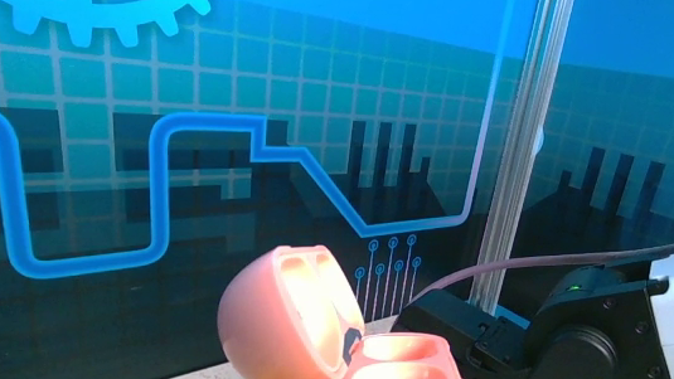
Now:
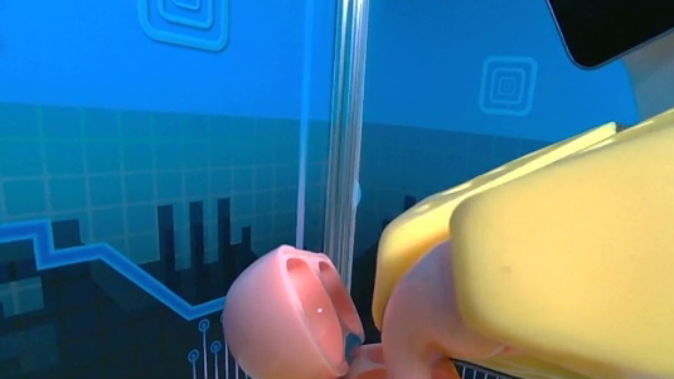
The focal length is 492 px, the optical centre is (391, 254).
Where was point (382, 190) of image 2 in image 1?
[567, 139]
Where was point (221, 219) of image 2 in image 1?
[405, 145]
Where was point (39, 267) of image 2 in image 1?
[252, 159]
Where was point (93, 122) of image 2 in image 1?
[313, 30]
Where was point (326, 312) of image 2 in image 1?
moved
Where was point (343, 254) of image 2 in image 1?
[513, 203]
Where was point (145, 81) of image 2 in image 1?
out of view
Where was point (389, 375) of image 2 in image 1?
moved
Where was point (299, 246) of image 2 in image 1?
[471, 186]
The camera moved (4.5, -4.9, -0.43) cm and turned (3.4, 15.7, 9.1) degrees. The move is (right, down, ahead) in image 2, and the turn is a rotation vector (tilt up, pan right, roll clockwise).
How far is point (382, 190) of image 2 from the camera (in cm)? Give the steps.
Same point in image 1: (567, 139)
Lens distortion: small
With the camera's turn undone = (567, 139) rotated by (-3.4, -15.7, -9.1) degrees = (408, 160)
Parallax in y = 160 - 190 = -30 px
Pixels from centre = 160 - 254 = -94 px
Depth = (focal length · move down - pixels from centre · move ahead) / parallax = (492 · (-4.9) - (-94) · (-0.43)) / (-30) = (-2410.8 - 40.42) / (-30) = -2451.22 / (-30) = 81.7 cm
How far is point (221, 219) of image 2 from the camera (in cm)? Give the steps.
Same point in image 1: (405, 145)
Lens distortion: small
With the camera's turn undone = (405, 145) rotated by (-3.4, -15.7, -9.1) degrees = (253, 182)
Parallax in y = 182 - 219 = -37 px
Pixels from centre = 182 - 254 = -72 px
Depth = (focal length · move down - pixels from centre · move ahead) / parallax = (492 · (-4.9) - (-72) · (-0.43)) / (-37) = (-2410.8 - 30.96) / (-37) = -2441.76 / (-37) = 66.0 cm
